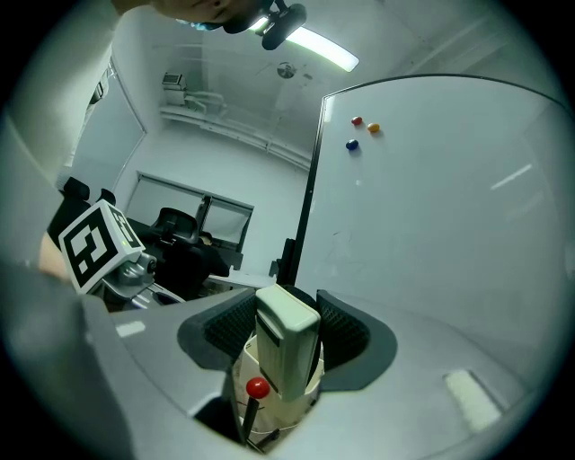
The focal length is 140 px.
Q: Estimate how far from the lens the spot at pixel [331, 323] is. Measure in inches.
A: 2.8 inches.
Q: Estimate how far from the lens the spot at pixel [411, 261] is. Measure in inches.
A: 5.9 inches.
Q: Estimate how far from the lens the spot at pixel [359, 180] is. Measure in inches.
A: 9.4 inches.
